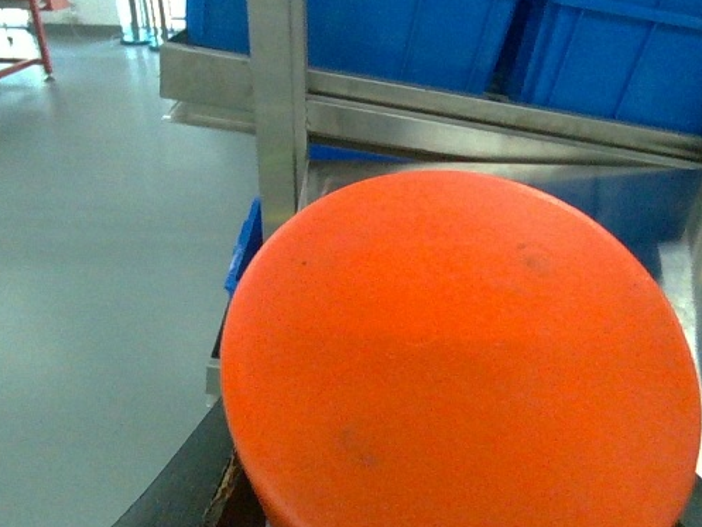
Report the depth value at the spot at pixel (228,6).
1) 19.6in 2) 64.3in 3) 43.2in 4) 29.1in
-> 4
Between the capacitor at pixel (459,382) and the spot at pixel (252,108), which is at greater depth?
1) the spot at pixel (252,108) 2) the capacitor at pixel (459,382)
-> 1
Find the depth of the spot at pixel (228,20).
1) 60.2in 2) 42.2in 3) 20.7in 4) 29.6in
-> 4
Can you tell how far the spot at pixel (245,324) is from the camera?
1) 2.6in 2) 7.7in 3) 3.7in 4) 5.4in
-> 1
